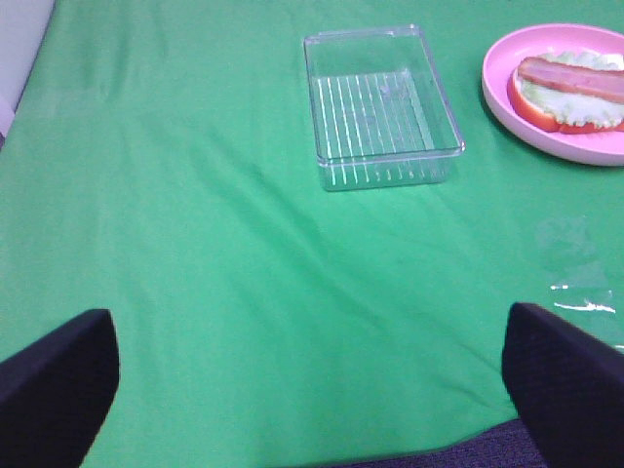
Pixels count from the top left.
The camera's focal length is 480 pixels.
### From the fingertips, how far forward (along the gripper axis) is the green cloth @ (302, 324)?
Roughly 22.7 cm ahead of the tips.

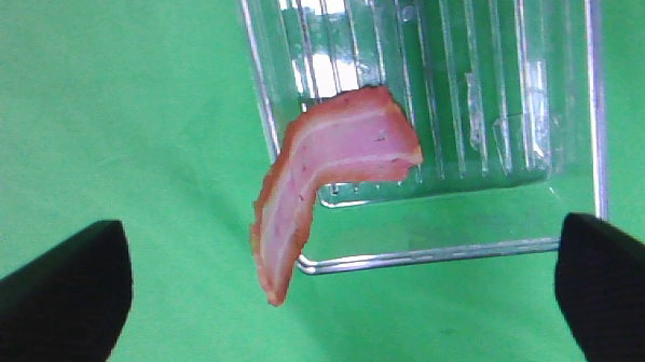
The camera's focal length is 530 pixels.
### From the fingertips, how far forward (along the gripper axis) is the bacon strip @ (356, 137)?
Roughly 13.9 cm ahead of the tips.

